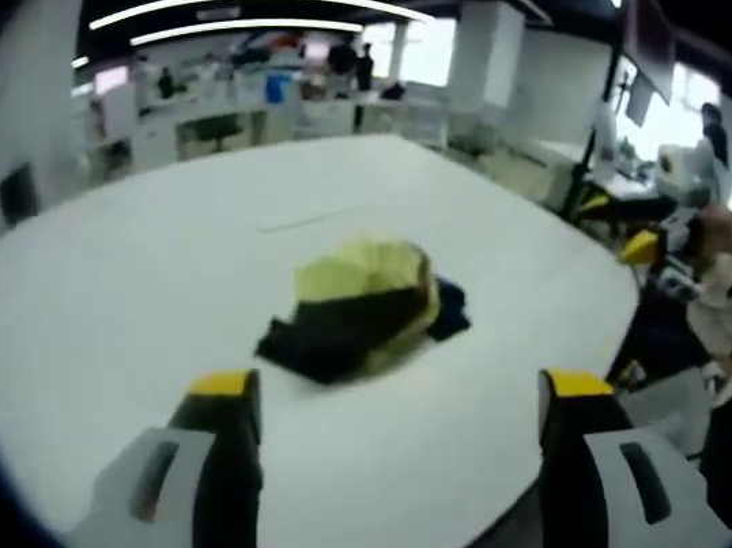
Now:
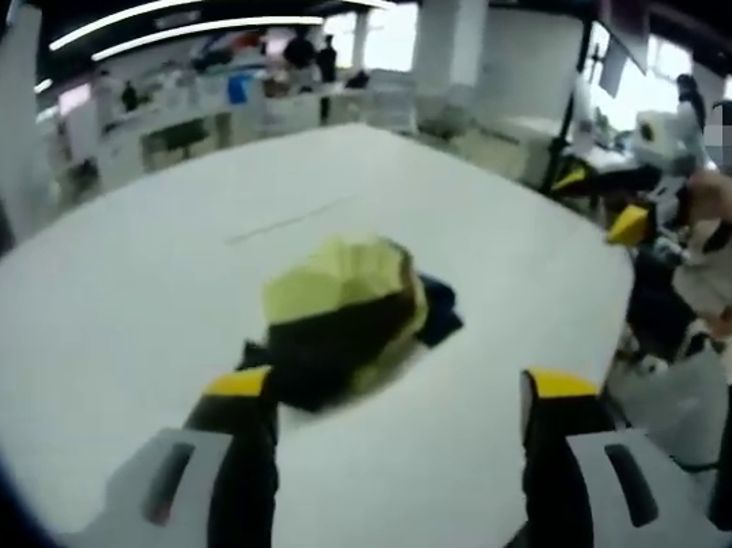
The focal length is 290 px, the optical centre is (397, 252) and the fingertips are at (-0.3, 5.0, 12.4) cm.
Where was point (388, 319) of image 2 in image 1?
[402, 310]
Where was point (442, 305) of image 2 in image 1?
[453, 305]
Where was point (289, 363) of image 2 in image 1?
[310, 338]
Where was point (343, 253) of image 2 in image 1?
[370, 249]
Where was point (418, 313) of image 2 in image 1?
[430, 309]
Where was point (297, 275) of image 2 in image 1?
[328, 263]
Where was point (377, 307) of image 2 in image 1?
[394, 298]
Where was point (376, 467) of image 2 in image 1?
[377, 440]
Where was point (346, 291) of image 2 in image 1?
[370, 281]
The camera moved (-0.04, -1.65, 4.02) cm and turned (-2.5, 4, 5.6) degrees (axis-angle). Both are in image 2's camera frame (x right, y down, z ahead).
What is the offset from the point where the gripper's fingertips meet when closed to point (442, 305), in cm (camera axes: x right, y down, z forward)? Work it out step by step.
Match in image 1: (453, 305)
Lens distortion: small
With the camera's turn undone = (453, 305) rotated by (2.5, -4, -5.6) degrees = (436, 287)
Disparity in y = 287 - 305 = -18 px
Pixels from centre = 287 - 252 = 35 px
Depth = (focal length × move down - pixels from centre × move ahead) / disparity = (290 × (-1.65) - 35 × 4.02) / (-18) = (-478.5 - 140.7) / (-18) = -619.2 / (-18) = 34.4 cm
Right of the camera ≈ 5.5 cm
Down from the camera ≈ 6.4 cm
From the fingertips = (right, down, depth) - fingertips = (5.5, 6.4, 34.4) - (-0.3, 5.0, 12.4) = (5.8, 1.4, 22.0) cm
Between the fingers? no
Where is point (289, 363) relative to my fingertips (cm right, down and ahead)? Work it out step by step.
Match in image 1: (310, 338)
Lens distortion: too large to triangulate
Estimated depth ≈ 24.1 cm
Right of the camera ≈ -10.0 cm
Down from the camera ≈ 10.3 cm
From the fingertips = (right, down, depth) - fingertips = (-10.0, 10.3, 24.1) - (-0.3, 5.0, 12.4) = (-9.7, 5.3, 11.7) cm
Between the fingers? no
